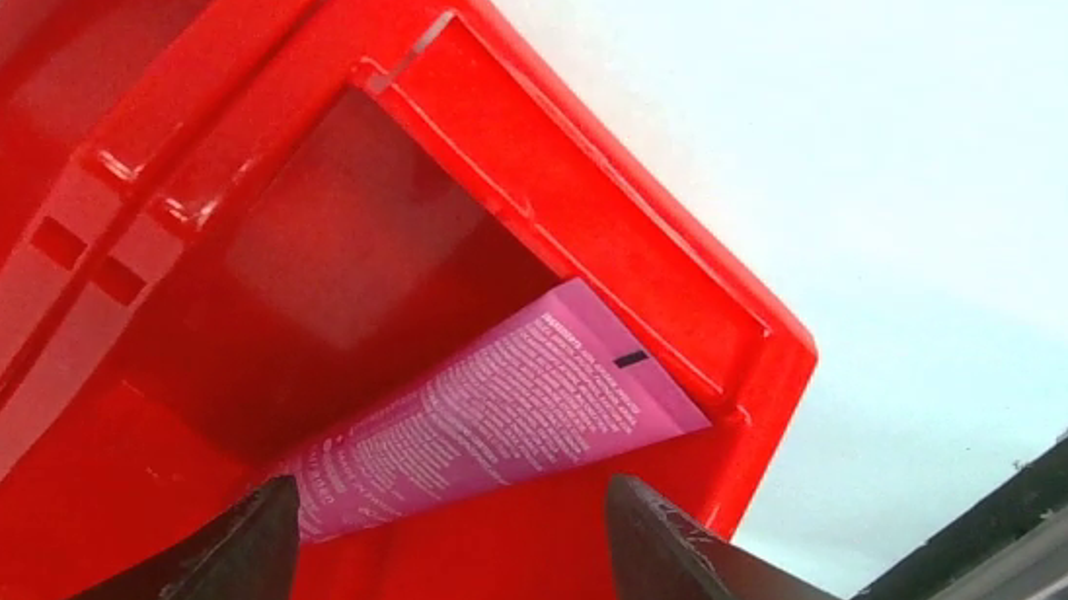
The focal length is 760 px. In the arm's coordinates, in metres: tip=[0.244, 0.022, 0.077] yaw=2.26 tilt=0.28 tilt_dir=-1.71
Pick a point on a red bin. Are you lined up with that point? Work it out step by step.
Red bin: at (583, 205)
Where the gripper would land: (469, 378)
Offset right in the image ≈ 0.020 m
Offset up in the image ≈ 0.040 m
Image right, in the arm's axes = (cos(yaw), sin(yaw)) = (cos(2.26), sin(2.26)) = (-0.636, 0.772)
Image up, in the arm's axes = (-sin(yaw), cos(yaw)) = (-0.772, -0.636)
Move = offset right × image right + offset up × image up = 0.020 × (-0.636, 0.772) + 0.040 × (-0.772, -0.636) = (-0.044, -0.010) m
New position = tip + move = (0.244, 0.022) + (-0.044, -0.010) = (0.200, 0.012) m
Distance to move = √((-0.044)² + (-0.010)²) = 0.045 m
Lined up (within 0.02 m)? 0.045 ≥ 0.02, so no
